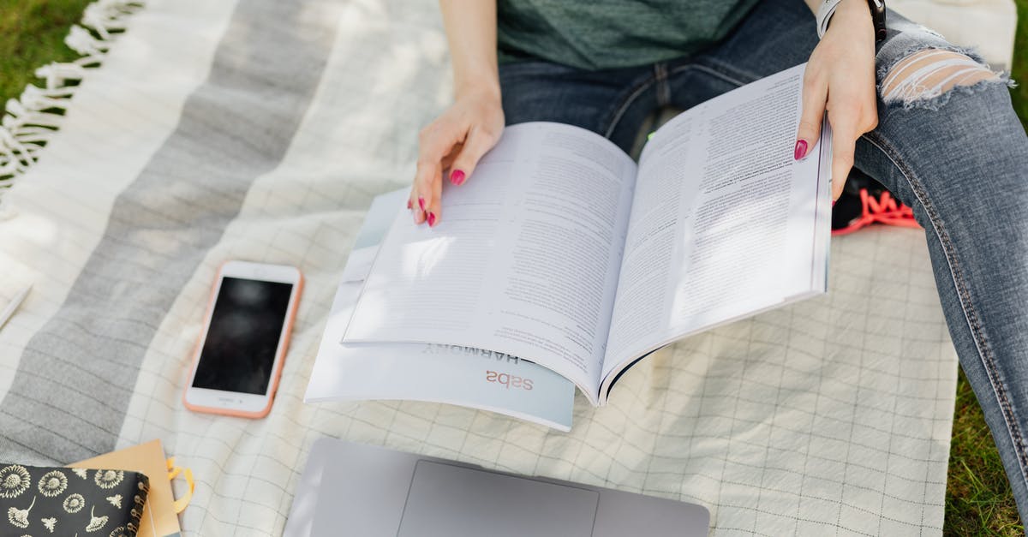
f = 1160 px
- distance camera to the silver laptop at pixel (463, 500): 857 mm.
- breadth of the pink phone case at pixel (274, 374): 74 mm.
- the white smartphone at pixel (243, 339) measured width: 70 mm.
